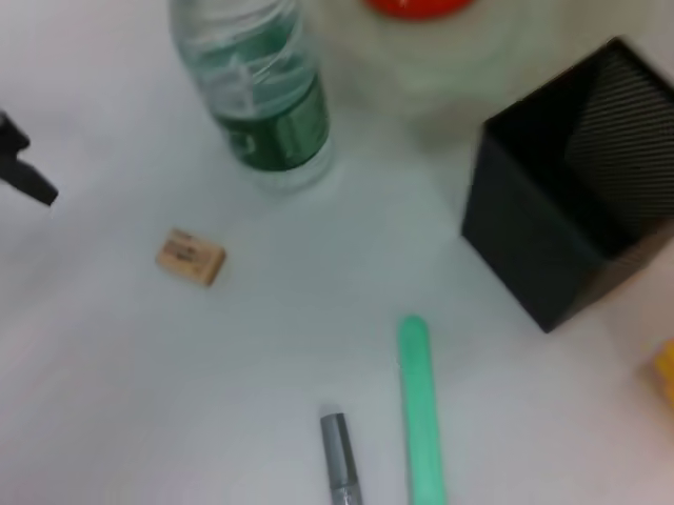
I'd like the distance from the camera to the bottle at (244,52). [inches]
Around 10.5 in
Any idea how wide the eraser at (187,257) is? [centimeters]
Around 2.3 cm
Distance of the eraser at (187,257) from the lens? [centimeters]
Around 35.0 cm
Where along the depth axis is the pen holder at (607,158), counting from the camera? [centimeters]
Around 31.6 cm
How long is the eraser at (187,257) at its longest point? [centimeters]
Around 3.3 cm
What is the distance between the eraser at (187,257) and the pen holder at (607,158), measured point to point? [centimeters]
Around 22.3 cm
